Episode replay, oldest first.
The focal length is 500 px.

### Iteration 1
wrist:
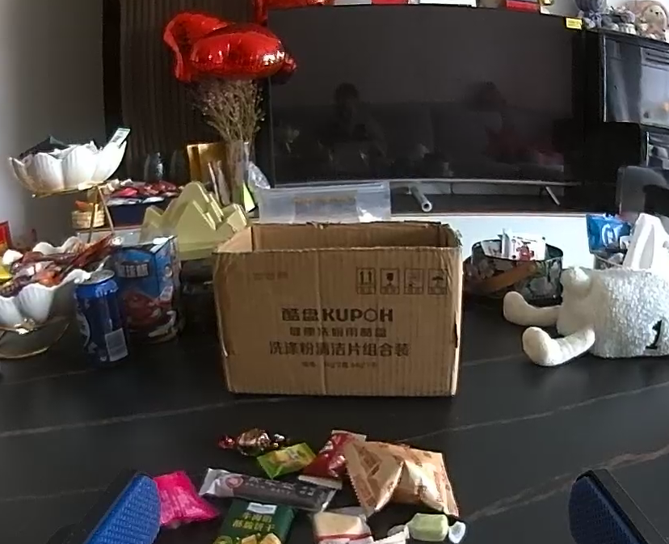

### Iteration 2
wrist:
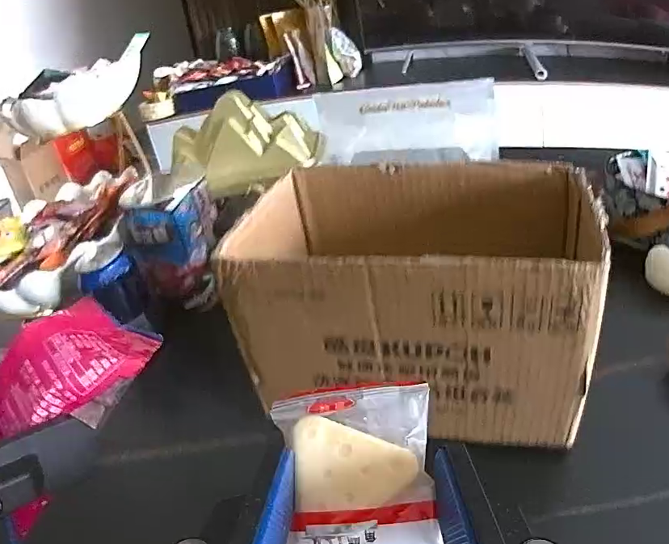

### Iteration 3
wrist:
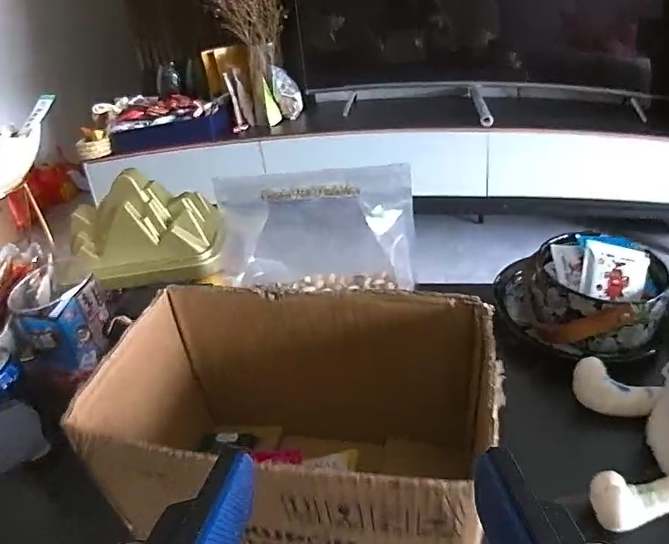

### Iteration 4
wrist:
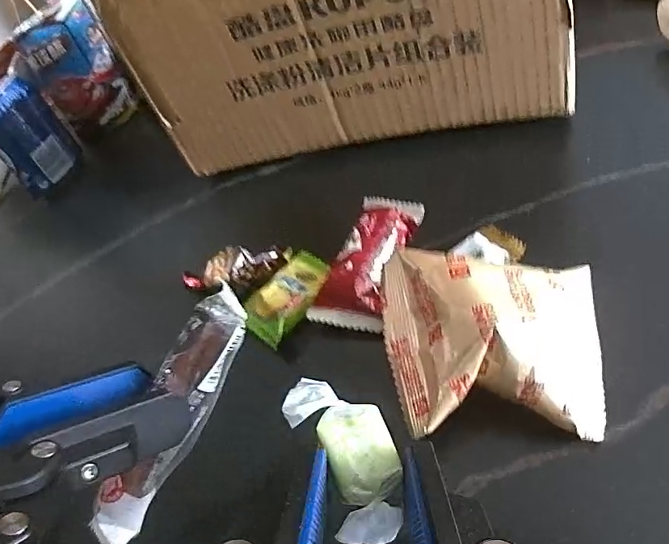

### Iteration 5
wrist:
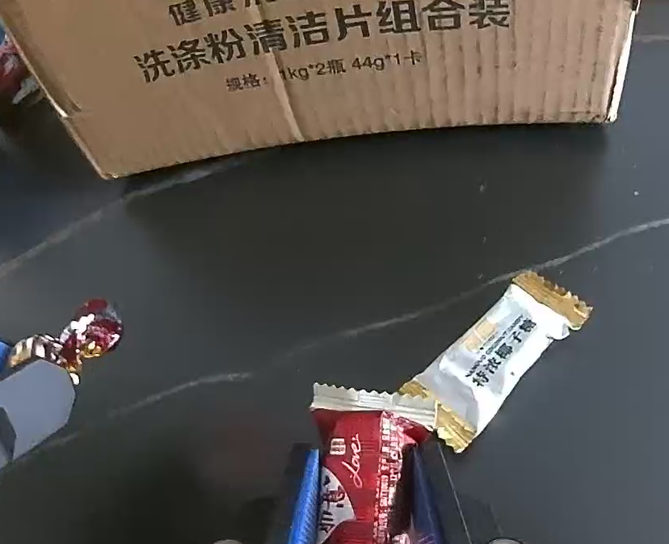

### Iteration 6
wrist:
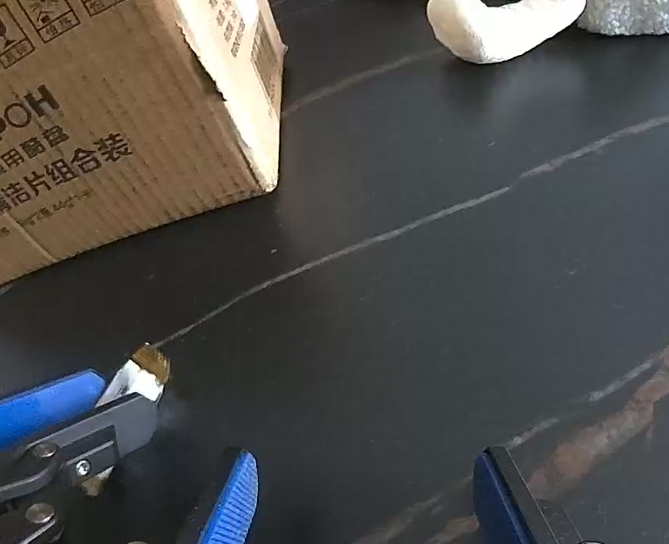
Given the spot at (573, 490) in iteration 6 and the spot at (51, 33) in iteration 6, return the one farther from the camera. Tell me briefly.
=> The spot at (51, 33) in iteration 6 is the farther one.
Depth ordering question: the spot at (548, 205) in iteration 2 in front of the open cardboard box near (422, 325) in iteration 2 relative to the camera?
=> no
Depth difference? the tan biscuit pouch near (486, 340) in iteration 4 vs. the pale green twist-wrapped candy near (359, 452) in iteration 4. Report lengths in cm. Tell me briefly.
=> Looks like 2.8 centimeters.
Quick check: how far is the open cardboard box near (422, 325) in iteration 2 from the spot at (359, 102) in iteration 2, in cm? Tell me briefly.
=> My estimate is 34.5 centimeters.
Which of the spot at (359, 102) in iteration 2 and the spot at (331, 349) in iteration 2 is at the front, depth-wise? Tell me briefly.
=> The spot at (331, 349) in iteration 2 is nearer the lens.
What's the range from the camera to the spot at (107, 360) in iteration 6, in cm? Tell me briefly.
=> 19.2 centimeters from the camera.
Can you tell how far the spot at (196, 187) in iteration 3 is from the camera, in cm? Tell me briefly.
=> Close to 150.5 centimeters.
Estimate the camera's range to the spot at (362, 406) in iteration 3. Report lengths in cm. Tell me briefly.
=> I'd say 37.7 centimeters.
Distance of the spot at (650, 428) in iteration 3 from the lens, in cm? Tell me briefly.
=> Roughly 34.6 centimeters from the viewpoint.
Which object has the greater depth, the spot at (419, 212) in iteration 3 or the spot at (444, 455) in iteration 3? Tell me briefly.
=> The spot at (419, 212) in iteration 3, by depth.
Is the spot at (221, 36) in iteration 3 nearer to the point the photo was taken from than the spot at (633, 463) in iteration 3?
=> no
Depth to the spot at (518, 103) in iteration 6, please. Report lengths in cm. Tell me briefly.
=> The depth is 22.1 centimeters.
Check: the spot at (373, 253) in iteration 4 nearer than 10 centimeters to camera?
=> no
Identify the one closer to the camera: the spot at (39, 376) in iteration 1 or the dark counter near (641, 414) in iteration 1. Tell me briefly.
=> The dark counter near (641, 414) in iteration 1 is the nearer one.
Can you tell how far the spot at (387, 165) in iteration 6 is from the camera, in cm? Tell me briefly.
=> Around 21.6 centimeters.
